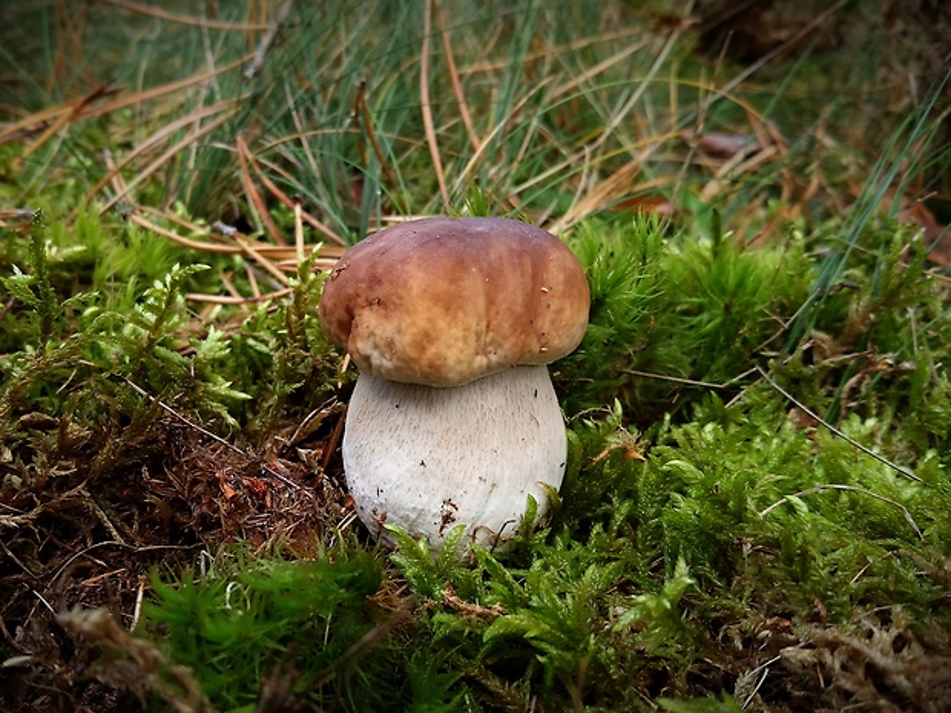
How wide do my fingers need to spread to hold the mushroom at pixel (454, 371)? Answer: 5.8 centimetres
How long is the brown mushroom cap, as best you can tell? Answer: 6.4 centimetres
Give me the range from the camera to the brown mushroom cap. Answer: 19.8 centimetres
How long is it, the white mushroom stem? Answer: 5.8 centimetres
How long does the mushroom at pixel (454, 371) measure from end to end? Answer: 8.3 centimetres
